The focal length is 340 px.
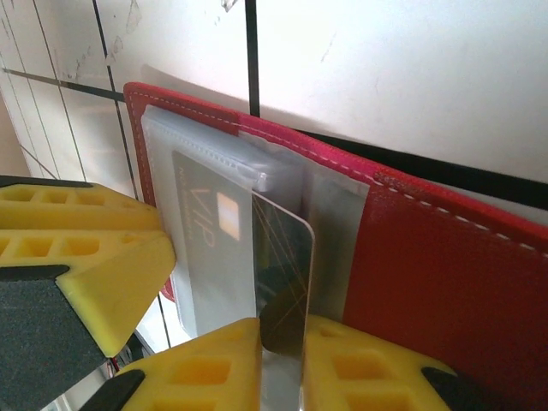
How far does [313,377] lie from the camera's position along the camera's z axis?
0.201 ft

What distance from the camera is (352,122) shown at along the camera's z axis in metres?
0.068

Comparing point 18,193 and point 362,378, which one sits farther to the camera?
point 18,193

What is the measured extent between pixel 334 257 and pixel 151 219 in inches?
3.24

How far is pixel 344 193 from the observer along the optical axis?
0.070 metres

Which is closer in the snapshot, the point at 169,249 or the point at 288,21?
the point at 288,21

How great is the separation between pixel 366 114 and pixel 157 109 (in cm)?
7.3

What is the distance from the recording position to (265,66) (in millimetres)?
80

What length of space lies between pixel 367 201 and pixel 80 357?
0.098 metres

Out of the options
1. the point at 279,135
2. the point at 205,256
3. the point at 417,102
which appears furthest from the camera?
the point at 205,256

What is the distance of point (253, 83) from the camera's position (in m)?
0.085

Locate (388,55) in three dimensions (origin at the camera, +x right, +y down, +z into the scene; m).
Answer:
(0.020, -0.027, 0.058)

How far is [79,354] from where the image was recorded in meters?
0.102

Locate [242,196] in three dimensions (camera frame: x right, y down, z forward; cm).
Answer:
(-0.7, -0.3, 7.9)

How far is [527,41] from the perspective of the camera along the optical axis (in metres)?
0.044

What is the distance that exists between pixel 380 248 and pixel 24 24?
29.3cm

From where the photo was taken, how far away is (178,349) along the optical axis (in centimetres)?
7.1

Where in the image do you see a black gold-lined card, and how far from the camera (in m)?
(287, 282), 0.077 m
